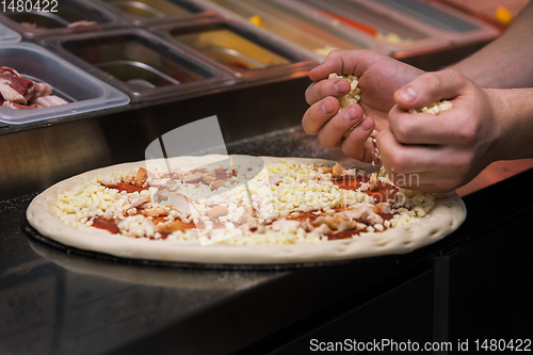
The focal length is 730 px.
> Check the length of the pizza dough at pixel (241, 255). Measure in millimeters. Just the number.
360
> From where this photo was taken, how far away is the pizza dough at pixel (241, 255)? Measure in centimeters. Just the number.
61.0
